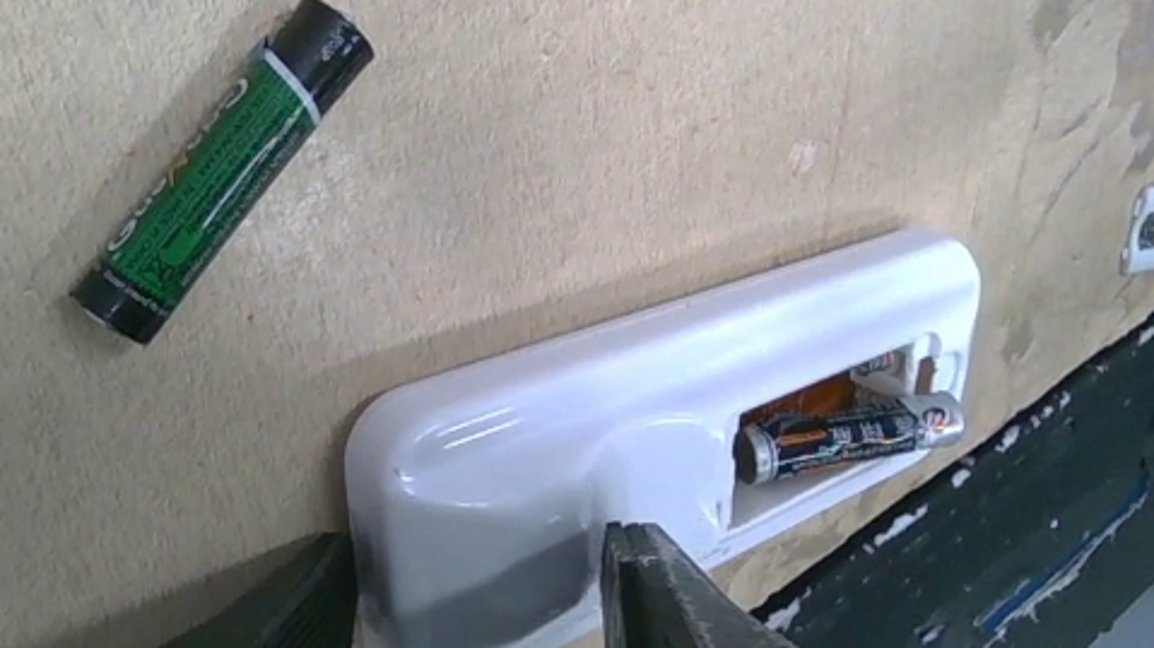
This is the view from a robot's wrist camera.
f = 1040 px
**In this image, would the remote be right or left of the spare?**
right

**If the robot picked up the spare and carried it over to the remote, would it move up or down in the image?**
down

